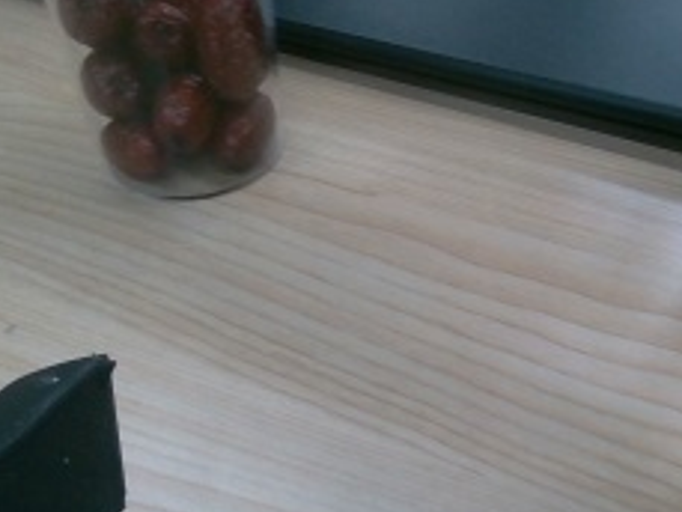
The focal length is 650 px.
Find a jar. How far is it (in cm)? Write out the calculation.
Location: (171, 37)
Endpoints: (81, 87), (269, 87)
Size in the image = 269 − 81 = 188 px
Real size ≈ 5.6 cm
Depth = focal length × real size / size in the image = 650 × 5.6 / 188 = 19.4 cm
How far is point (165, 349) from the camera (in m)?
0.171
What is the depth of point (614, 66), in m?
0.253
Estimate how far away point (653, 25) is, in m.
0.278
